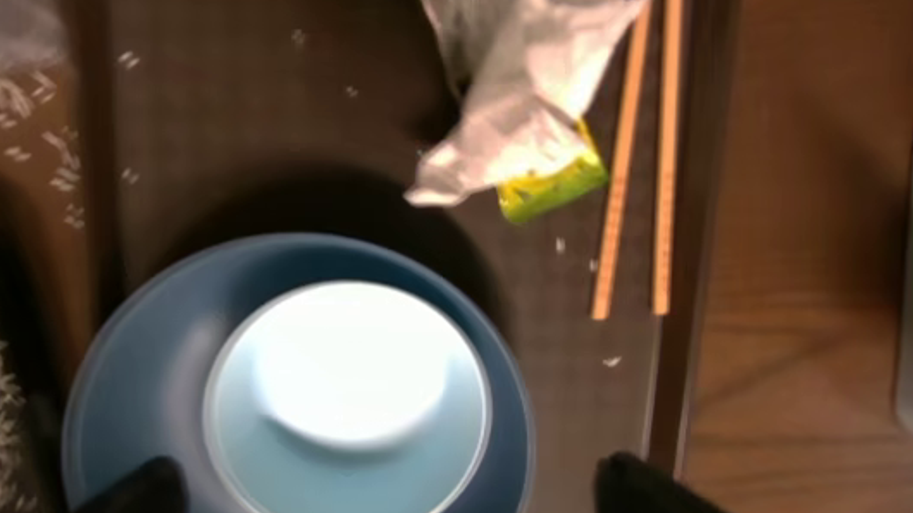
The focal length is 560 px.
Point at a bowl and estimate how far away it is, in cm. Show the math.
Location: (136, 396)
Opposite edges: (68, 414), (529, 414)
Apparent size = 529 - 68 = 461 px
Physical size ≈ 19.9 cm
Distance = focal length * physical size / apparent size = 560 * 19.9 / 461 = 24.2 cm
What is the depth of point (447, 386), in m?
0.279
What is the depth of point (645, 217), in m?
0.278
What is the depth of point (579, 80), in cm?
24.0
